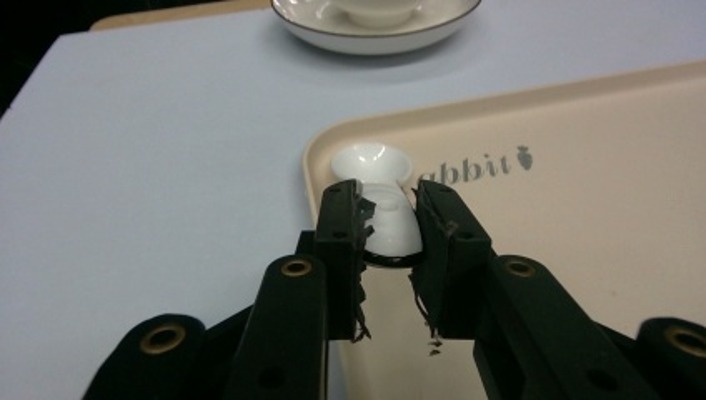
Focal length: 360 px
Please determine how far apart the spot at column 255, row 92 and the spot at column 388, row 327 are.
a) 41 centimetres
b) 20 centimetres
c) 164 centimetres
d) 82 centimetres
b
Looking at this photo, what's the depth of the spot at column 608, row 204?
a) 12 centimetres
b) 18 centimetres
b
Distance of the spot at column 545, row 257 from the lens?
a) 33 centimetres
b) 9 centimetres
c) 63 centimetres
d) 17 centimetres
d
How far back from the lens is the spot at column 105, row 284?
a) 33 centimetres
b) 62 centimetres
c) 17 centimetres
c
Which is further off, the spot at column 388, row 327 or the spot at column 698, row 195?
a) the spot at column 698, row 195
b) the spot at column 388, row 327
a
Check whether the distance from the camera to the spot at column 255, row 92 is below 11 centimetres.
a) Yes
b) No
b
how far away is the spot at column 443, row 235 from the camera in this shot
a) 14 centimetres
b) 8 centimetres
c) 39 centimetres
d) 23 centimetres
b
